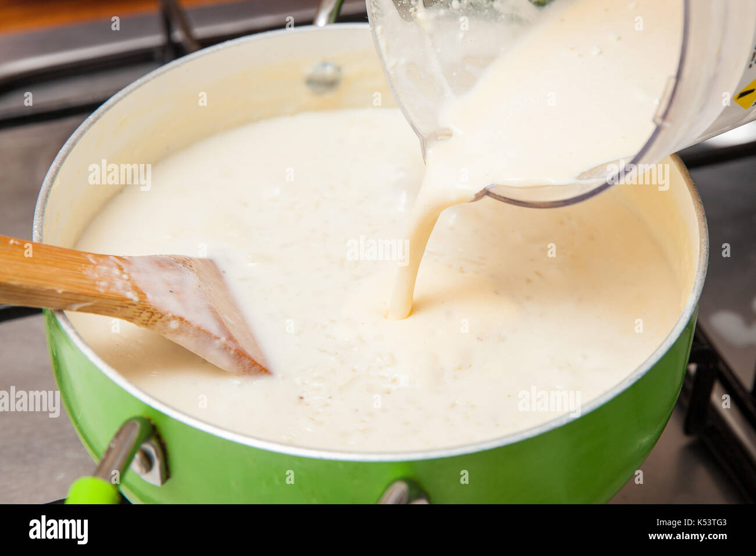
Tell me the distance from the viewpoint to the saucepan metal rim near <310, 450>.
37.9 cm
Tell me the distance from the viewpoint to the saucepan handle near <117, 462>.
38.6 cm
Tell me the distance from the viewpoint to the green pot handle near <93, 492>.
37.6 cm
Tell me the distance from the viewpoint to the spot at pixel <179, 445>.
39.7 cm
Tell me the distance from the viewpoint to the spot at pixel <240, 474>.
39.2 cm
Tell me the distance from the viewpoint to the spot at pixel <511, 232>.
57.3 cm
